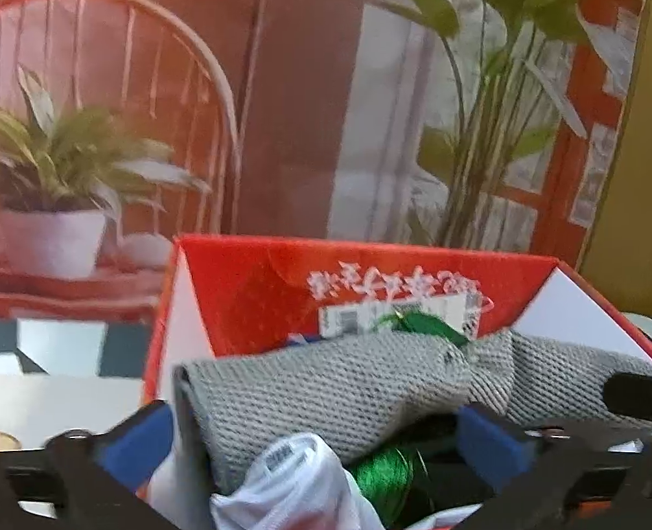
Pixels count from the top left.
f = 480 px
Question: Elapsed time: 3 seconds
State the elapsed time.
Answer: 3 seconds

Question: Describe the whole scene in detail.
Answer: An open red box with white inner sides holds a grey textured cloth, a white plastic-like item and some shiny green material. Two dark gripper fingers with blue pads reach in from the bottom of the view. Behind the box is a backdrop showing potted plants, a reddish chair and a window or door.

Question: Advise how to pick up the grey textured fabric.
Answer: Pinch a raised fold and lift gently.

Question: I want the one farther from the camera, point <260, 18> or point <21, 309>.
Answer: point <21, 309>

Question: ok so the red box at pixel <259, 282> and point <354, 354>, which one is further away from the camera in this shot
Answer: the red box at pixel <259, 282>

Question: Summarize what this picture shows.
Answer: A gripper with blue pads is positioned at an open red box filled with a grey cloth and other assorted items.

